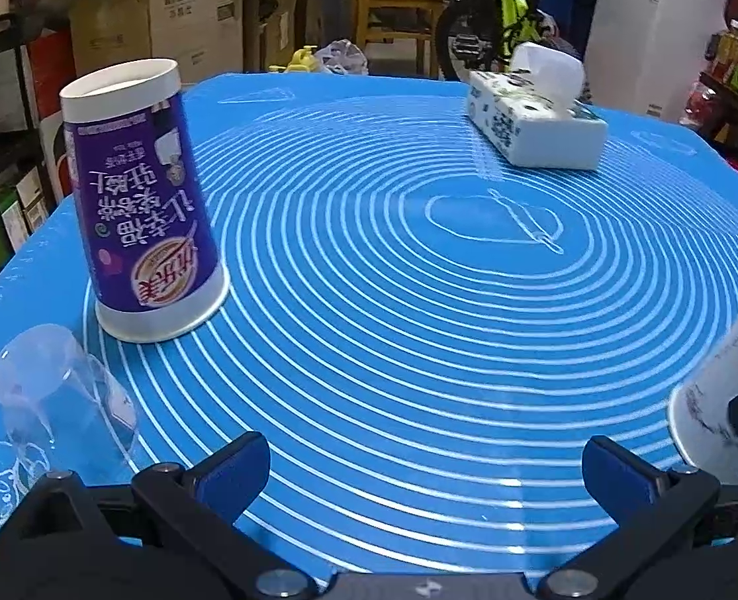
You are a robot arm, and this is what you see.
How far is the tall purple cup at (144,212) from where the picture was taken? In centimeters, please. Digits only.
19.9

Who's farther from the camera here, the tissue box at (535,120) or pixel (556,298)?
tissue box at (535,120)

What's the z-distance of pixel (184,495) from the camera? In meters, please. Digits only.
0.083

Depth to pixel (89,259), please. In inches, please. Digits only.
8.4

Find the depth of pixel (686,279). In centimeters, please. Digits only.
28.8

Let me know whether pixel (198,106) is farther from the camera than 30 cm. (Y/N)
Y

